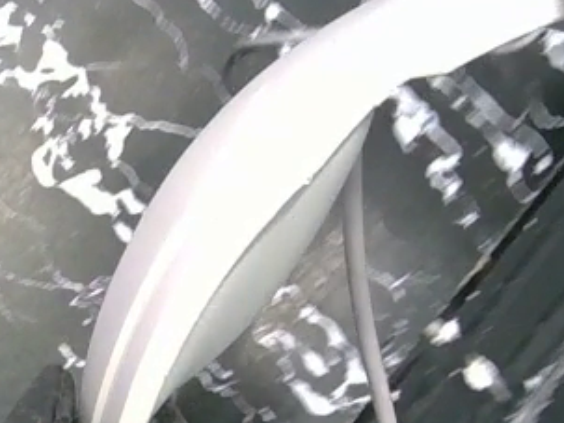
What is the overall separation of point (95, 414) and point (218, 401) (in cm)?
31.4

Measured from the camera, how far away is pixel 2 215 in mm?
388

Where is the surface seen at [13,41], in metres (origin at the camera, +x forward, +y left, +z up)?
(0.405, 0.138, 0.088)

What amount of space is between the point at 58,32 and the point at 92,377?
1.116 ft

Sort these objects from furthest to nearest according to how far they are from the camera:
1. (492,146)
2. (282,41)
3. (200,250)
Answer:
(492,146)
(282,41)
(200,250)

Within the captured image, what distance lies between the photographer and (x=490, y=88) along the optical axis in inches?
19.36

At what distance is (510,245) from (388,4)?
39.1 centimetres

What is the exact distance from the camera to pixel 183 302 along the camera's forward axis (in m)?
0.101

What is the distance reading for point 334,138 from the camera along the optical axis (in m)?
0.106

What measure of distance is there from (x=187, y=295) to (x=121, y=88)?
0.336m

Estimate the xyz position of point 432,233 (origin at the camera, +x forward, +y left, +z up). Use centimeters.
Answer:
(46.5, -7.9, -1.3)

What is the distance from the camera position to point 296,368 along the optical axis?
426 millimetres

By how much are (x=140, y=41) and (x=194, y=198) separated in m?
0.342

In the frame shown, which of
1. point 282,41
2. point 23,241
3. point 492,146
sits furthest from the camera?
point 492,146

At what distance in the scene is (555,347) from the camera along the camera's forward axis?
479 millimetres

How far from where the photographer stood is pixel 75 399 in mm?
113

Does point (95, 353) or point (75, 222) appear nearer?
point (95, 353)

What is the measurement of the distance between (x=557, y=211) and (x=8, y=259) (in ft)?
1.007

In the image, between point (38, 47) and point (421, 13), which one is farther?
point (38, 47)

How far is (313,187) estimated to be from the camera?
113 millimetres

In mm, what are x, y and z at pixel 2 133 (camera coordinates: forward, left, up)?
(395, 141, 41)

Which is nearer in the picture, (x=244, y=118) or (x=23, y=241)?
(x=244, y=118)

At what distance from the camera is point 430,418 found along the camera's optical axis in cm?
44.8
